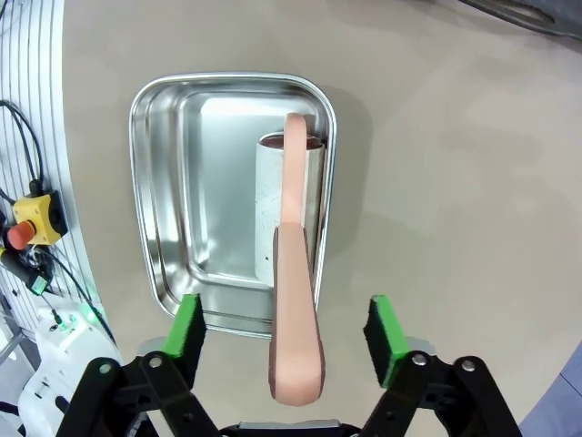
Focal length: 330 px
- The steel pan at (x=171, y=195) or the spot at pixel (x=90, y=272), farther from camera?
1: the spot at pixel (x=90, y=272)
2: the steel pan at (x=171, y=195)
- 1
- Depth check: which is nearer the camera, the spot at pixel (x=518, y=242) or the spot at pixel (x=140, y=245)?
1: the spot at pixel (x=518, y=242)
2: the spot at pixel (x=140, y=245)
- 1
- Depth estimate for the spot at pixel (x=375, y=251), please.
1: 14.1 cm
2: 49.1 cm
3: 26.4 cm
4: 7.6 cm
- 3
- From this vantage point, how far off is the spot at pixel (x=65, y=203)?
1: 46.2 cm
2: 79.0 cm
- 1
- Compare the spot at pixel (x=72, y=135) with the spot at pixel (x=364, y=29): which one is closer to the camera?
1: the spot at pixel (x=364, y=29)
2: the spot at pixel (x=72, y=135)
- 1
